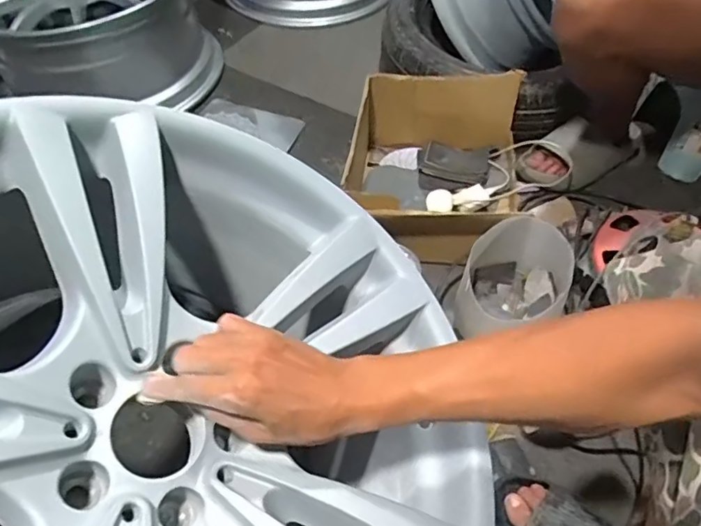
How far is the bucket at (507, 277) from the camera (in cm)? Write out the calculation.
Edge pixels: (514, 216), (514, 327)
Real span ~ 15.9 cm
Apparent span = 327 - 216 = 111 px
Focal length ~ 550 px
Depth = focal length * real span / apparent span = 550 * 15.9 / 111 = 78.8 cm
